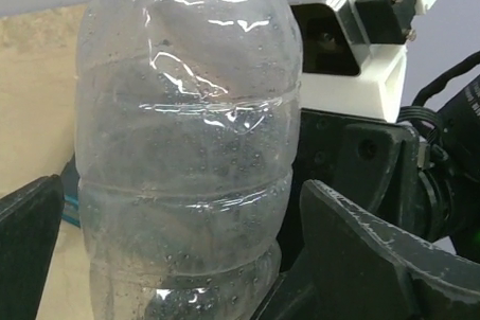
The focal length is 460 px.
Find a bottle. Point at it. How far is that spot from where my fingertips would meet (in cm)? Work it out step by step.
Where the fingertips would meet: at (180, 188), depth: about 14.8 cm
Bottle: at (189, 63), depth: about 11.0 cm
Ahead = object depth - fingertip depth = 11.0 - 14.8 = -3.8 cm
Right of the fingertips: about 0.4 cm
Down from the fingertips: about -3.6 cm
Distance = sqrt(ahead^2 + right^2 + down^2) = sqrt((-3.8)^2 + 0.4^2 + (-3.6)^2) = 5.2 cm
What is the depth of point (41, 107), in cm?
61.9
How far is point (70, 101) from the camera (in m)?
0.654
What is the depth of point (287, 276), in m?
0.163
